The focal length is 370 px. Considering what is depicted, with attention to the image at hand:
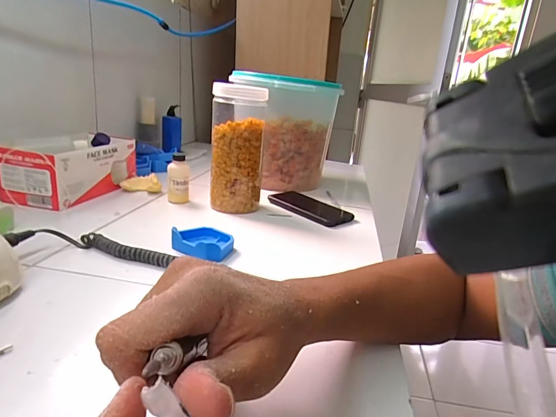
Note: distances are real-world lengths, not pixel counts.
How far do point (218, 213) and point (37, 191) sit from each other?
0.866 ft

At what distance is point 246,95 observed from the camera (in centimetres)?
58.6

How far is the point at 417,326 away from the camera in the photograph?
32.5 centimetres

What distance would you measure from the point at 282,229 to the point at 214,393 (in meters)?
0.479

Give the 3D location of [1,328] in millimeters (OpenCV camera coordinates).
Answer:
(-229, 100, 329)

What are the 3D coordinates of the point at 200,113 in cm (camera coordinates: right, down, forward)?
(-25.8, -32.4, 128.2)

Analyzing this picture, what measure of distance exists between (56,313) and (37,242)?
0.145 m

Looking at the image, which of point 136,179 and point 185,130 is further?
point 185,130

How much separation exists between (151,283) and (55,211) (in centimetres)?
26.6

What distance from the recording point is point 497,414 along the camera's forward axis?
127.2 cm

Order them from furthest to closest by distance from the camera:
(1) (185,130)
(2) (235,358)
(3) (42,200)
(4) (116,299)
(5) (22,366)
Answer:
(1) (185,130) > (3) (42,200) > (4) (116,299) > (5) (22,366) > (2) (235,358)

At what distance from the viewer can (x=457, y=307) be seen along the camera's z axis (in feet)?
1.126

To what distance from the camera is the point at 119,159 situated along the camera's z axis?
2.303 ft

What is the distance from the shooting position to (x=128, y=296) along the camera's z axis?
1.276ft

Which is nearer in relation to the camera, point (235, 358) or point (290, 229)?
point (235, 358)

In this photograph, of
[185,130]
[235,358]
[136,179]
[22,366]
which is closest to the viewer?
[235,358]

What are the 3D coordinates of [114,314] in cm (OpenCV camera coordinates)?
(-15.2, 10.0, 36.1)

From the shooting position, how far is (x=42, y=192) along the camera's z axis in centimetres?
58.2

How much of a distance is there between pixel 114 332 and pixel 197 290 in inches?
1.54

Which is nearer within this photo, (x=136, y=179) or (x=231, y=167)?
(x=231, y=167)

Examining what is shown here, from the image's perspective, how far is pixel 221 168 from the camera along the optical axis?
625 millimetres

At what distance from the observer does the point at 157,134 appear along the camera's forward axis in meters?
0.971

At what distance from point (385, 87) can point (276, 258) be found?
144.2cm
